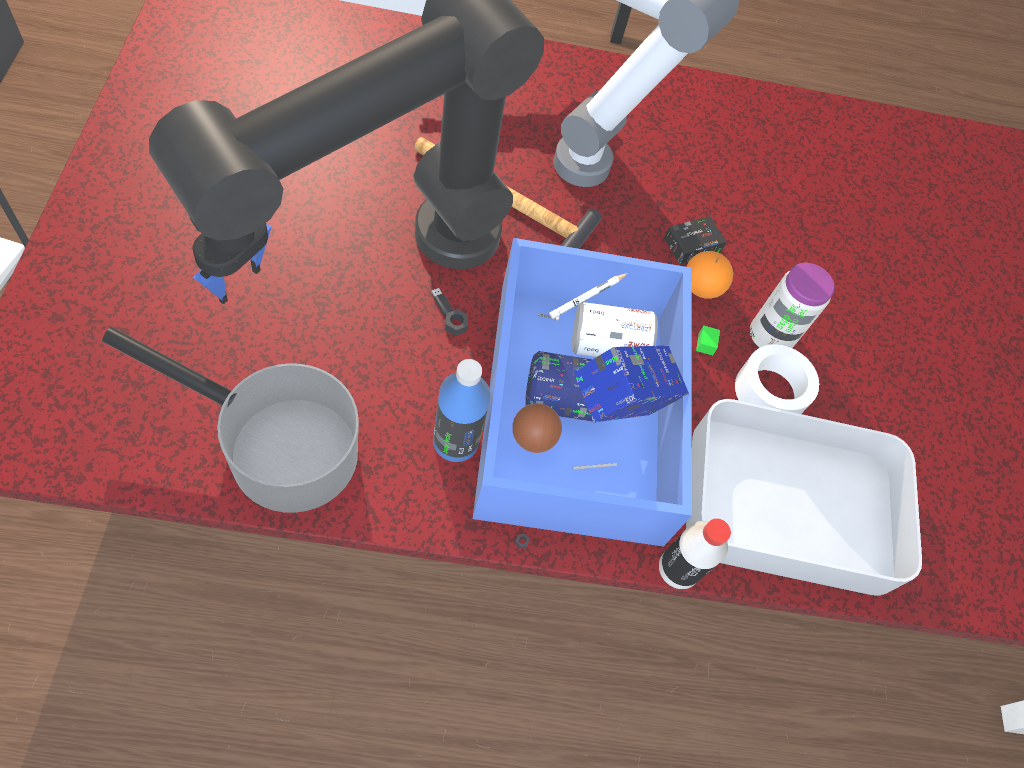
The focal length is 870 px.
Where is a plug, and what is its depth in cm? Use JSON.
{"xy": [442, 301], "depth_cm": 129.7}
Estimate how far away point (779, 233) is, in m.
1.467
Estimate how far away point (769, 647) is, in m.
1.739
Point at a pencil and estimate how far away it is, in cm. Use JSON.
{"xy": [586, 296], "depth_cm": 121.9}
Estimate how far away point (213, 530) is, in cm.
169.8
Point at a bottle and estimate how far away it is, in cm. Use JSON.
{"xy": [695, 553], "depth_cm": 104.7}
